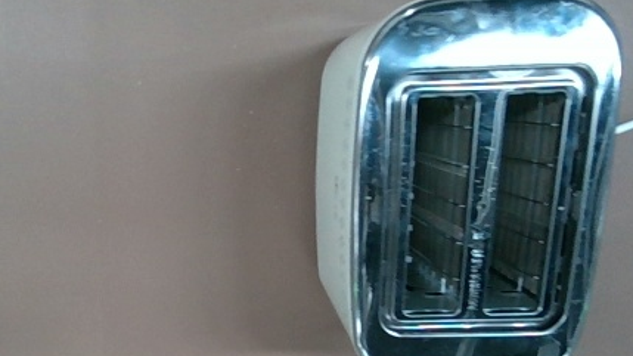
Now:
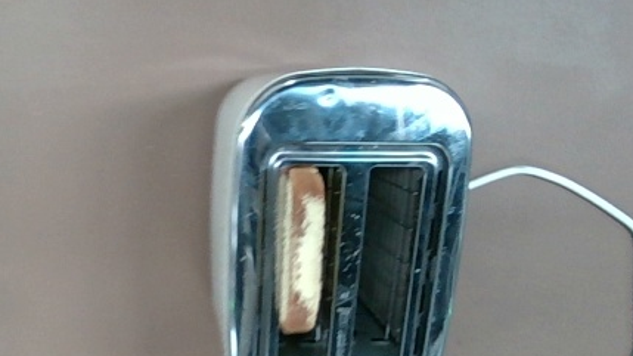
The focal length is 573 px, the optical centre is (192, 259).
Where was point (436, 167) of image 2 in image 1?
[580, 92]
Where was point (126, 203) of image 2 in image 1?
[227, 170]
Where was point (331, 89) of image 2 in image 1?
[463, 11]
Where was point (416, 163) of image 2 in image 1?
[558, 87]
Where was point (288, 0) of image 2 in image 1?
out of view
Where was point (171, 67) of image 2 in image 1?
[273, 28]
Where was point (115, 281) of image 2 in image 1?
[216, 251]
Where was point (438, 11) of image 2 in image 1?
out of view
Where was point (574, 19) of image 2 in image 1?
out of view
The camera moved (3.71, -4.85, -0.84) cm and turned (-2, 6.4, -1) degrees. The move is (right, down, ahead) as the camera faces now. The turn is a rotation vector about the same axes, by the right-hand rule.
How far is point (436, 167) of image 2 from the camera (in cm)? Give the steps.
Same point in image 1: (580, 92)
Lens distortion: small
Corrected for the turn = (580, 92) rotated by (2, -6.4, 1) degrees = (499, 88)
Parallax in y = 88 − 167 = -79 px
Pixels from centre = 88 − 259 = -171 px
Depth = (focal length × move down − pixels from centre × move ahead) ÷ parallax = (573 × (-4.85) − (-171) × (-0.84)) ÷ (-79) = (-2779.05 − 143.64) ÷ (-79) = -2922.69 ÷ (-79) = 37.0 cm
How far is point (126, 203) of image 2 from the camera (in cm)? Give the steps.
Same point in image 1: (227, 170)
Lens distortion: small
Corrected for the turn = (227, 170) rotated by (2, -6.4, 1) degrees = (165, 150)
Parallax in y = 150 − 203 = -53 px
Pixels from centre = 150 − 259 = -109 px
Depth = (focal length × move down − pixels from centre × move ahead) ÷ parallax = (573 × (-4.85) − (-109) × (-0.84)) ÷ (-53) = (-2779.05 − 91.56) ÷ (-53) = -2870.61 ÷ (-53) = 54.2 cm
